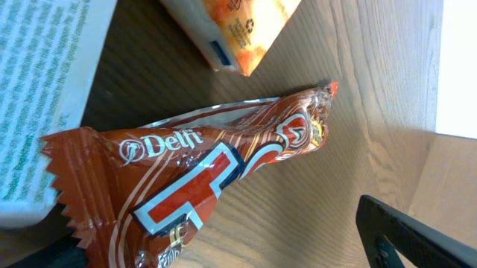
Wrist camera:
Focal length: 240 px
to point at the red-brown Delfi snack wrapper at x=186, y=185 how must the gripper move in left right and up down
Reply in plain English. Pointing the fingers straight at the red-brown Delfi snack wrapper at x=186, y=185 calls for a shift of 1.4 cm to the left and 2.7 cm up.
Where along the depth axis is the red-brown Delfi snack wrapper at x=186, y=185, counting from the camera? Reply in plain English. The depth of the red-brown Delfi snack wrapper at x=186, y=185 is 7.2 cm.
